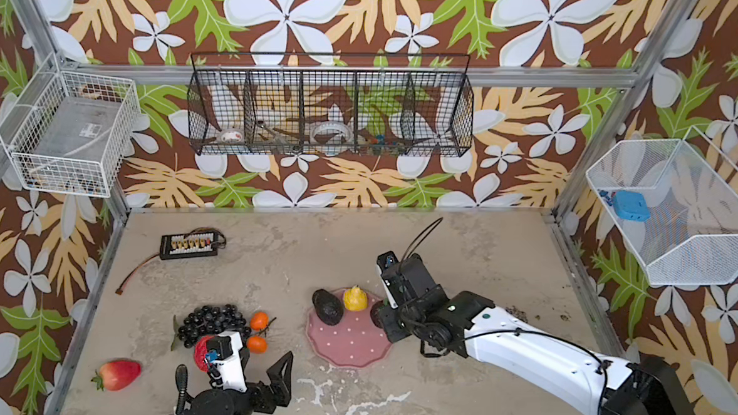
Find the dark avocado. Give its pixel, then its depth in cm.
(330, 310), 96.4 cm
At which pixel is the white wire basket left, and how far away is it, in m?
(69, 132), 0.863 m
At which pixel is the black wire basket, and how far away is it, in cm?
(265, 104), 98.7 cm
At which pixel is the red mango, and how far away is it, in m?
(115, 374), 0.887 m
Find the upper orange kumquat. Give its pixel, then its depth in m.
(259, 321), 0.977 m
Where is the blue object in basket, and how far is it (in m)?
(631, 206), 0.875 m
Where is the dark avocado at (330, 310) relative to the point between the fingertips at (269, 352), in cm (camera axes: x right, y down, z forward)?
11.2, -5.4, 16.3
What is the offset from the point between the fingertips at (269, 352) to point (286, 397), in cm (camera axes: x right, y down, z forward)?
3.6, 5.6, -7.8
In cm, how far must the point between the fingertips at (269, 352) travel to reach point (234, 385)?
11.2
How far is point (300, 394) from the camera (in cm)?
91.0
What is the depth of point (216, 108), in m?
1.00
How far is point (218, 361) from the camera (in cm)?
67.5
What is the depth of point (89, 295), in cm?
110.8
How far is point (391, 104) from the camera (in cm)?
98.6
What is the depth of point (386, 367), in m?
0.95
